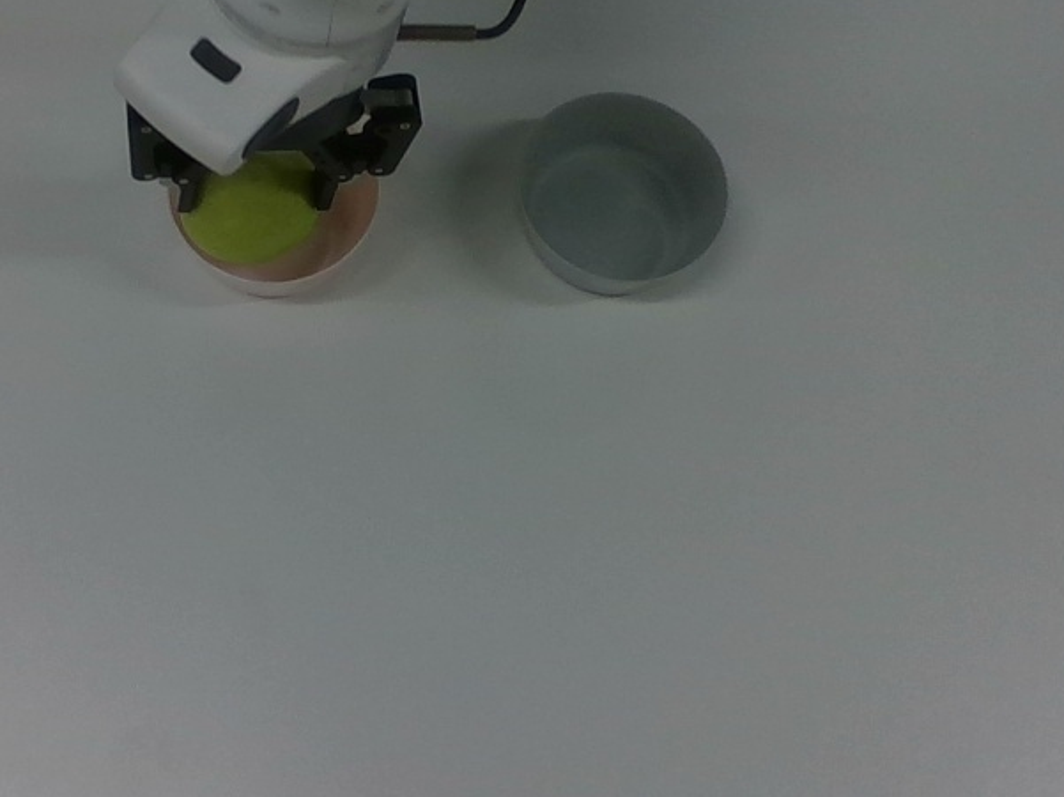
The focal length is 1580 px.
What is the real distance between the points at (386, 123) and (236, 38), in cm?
15.3
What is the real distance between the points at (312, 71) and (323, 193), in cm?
20.0
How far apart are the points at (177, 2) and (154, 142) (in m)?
0.125
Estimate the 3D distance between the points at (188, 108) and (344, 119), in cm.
10.9
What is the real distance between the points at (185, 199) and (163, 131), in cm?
18.6
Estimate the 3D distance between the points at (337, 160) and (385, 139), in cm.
2.7
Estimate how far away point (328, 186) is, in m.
0.812
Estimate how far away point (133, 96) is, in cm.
62.9
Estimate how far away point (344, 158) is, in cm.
79.9
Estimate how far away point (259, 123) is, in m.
0.623
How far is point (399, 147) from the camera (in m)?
0.774
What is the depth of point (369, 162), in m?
0.795
